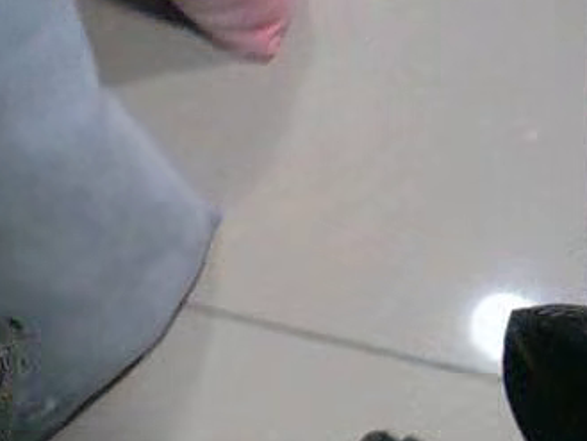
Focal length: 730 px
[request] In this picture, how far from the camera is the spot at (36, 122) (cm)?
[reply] 38.5 centimetres
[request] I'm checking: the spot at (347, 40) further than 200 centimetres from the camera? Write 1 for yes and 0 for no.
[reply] 0
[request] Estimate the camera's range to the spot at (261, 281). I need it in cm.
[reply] 59.9 centimetres
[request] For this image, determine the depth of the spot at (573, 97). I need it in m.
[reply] 0.739 metres
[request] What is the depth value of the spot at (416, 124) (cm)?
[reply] 69.8 centimetres
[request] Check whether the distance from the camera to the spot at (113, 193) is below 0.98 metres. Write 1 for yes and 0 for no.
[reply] 1
